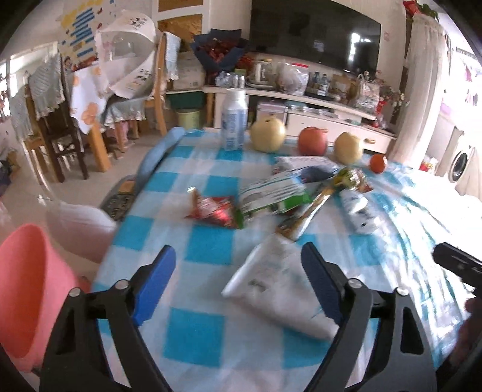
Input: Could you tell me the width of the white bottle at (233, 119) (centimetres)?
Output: 5.3 cm.
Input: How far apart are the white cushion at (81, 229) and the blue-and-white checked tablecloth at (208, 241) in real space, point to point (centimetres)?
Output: 21.7 cm.
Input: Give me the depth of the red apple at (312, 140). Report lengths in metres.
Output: 0.376 m.
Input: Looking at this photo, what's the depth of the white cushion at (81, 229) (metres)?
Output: 0.216 m.
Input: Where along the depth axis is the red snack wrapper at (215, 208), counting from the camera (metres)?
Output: 0.233 m.
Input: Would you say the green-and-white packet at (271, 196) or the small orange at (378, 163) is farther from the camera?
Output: The small orange.
